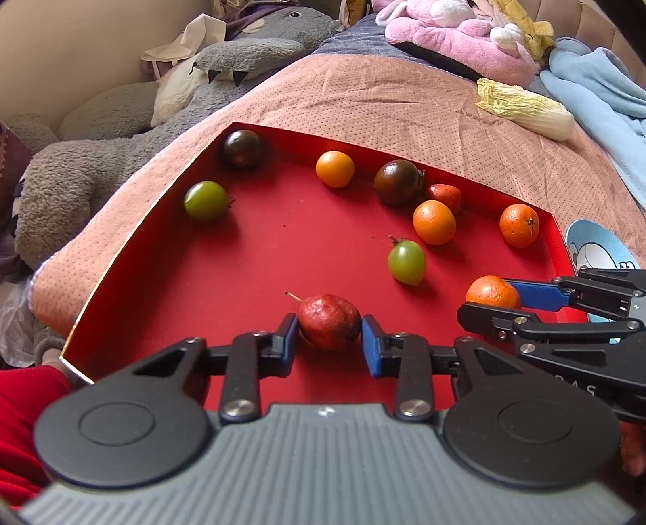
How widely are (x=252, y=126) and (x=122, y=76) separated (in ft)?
3.503

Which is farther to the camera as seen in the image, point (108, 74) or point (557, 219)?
point (108, 74)

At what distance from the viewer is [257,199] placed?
23.6 centimetres

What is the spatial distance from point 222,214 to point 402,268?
132 mm

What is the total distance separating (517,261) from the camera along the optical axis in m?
0.237

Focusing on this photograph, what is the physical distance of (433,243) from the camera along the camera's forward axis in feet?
0.730

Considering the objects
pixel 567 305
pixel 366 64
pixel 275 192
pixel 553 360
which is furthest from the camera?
pixel 366 64

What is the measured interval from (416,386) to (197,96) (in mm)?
864

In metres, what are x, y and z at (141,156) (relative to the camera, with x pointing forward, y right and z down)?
(0.590, -0.441, -0.220)

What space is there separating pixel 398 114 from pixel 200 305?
33.8 cm

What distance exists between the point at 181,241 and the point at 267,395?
0.403 ft

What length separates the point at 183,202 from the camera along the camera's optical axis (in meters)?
0.206

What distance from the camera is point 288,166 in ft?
0.871

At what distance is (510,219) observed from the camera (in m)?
0.236

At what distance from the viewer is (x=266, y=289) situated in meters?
0.189

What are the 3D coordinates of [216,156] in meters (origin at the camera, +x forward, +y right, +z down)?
(0.238, -0.096, -0.079)

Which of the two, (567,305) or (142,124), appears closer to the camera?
(567,305)

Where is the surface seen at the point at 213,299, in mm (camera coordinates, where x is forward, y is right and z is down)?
(178, -72, 32)

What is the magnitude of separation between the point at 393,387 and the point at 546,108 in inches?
21.50

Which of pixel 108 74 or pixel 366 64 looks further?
pixel 108 74

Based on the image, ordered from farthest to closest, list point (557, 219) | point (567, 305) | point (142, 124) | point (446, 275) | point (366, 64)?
point (142, 124) > point (366, 64) > point (557, 219) > point (446, 275) > point (567, 305)

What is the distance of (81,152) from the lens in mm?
473

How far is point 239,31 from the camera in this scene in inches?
39.06
